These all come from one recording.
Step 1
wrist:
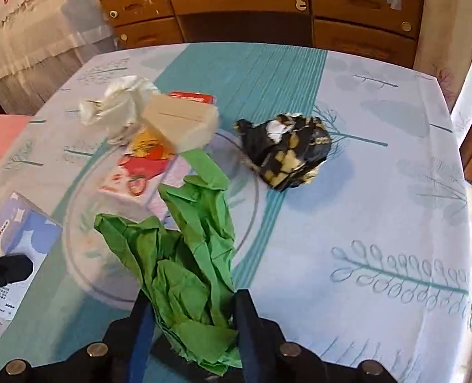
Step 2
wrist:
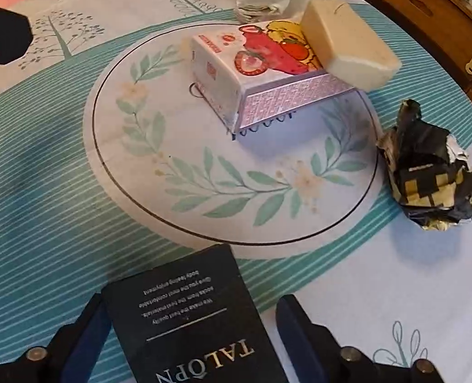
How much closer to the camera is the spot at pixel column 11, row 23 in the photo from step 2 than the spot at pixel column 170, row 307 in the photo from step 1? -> 4.6 centimeters
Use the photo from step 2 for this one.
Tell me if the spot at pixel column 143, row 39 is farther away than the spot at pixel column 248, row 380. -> Yes
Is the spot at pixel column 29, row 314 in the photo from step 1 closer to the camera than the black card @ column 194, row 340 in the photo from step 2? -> No
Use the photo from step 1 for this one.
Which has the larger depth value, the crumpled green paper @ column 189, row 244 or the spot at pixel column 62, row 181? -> The spot at pixel column 62, row 181
